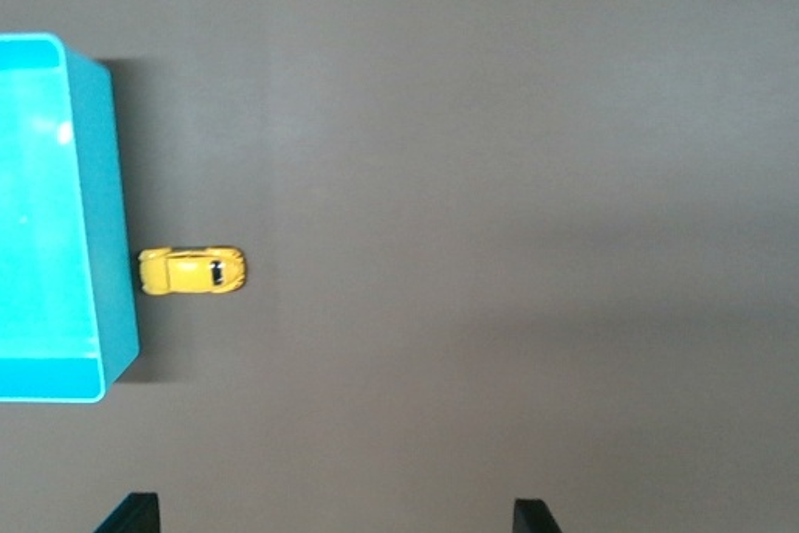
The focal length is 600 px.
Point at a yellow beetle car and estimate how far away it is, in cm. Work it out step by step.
Location: (192, 270)
Endpoints: (138, 272), (245, 269)
Size in the image = √((245 - 138)² + (272 - 269)²) = 107 px
Real size ≈ 10.9 cm
Depth = focal length × real size / size in the image = 600 × 10.9 / 107 = 61.1 cm
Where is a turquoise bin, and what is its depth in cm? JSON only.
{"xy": [106, 237], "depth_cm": 57.1}
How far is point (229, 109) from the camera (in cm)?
58.9
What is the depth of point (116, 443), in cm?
68.1
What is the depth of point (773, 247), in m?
0.599
